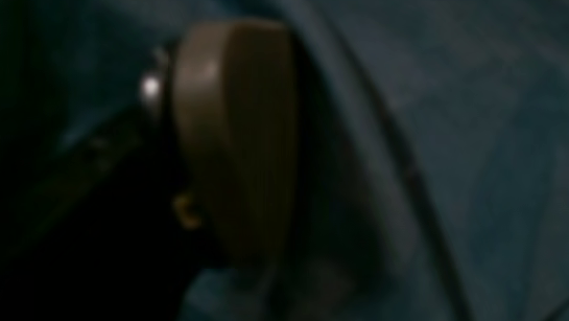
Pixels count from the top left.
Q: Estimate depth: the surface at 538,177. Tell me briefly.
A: Close to 10 cm.
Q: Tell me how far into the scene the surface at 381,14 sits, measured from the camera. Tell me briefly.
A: 10 cm.
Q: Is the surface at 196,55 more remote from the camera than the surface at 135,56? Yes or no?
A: No.
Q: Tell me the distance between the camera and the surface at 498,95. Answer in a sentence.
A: That's 10 cm.
